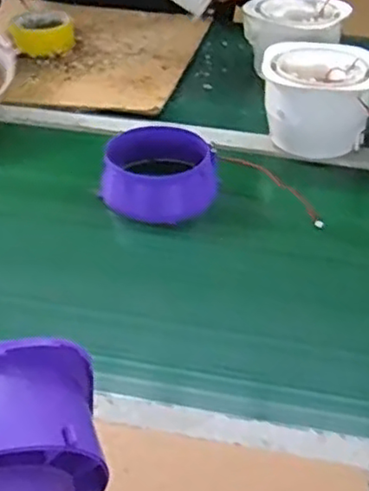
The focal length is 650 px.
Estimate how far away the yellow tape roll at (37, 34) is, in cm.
102.6
